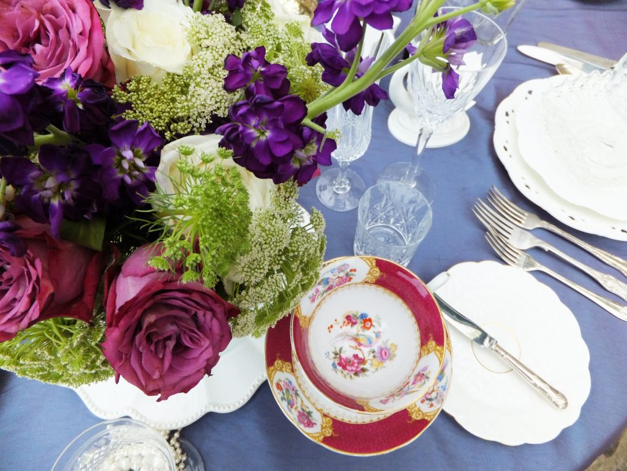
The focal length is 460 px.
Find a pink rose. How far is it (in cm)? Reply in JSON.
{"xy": [162, 329], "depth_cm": 22.6}
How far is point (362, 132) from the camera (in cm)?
42.7
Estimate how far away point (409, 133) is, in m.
0.498
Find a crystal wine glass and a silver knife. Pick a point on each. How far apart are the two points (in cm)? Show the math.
Crystal wine glass: at (438, 101), depth ≈ 40.2 cm
Silver knife: at (501, 351), depth ≈ 36.2 cm
Offset in the image plane ≈ 21.3 cm
Depth offset = 40.2 - 36.2 = 4.0 cm
Total distance = sqrt(offset in the image plane^2 + depth offset^2) = sqrt(21.3^2 + 4.0^2) = 21.7 cm
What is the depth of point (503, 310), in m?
0.387
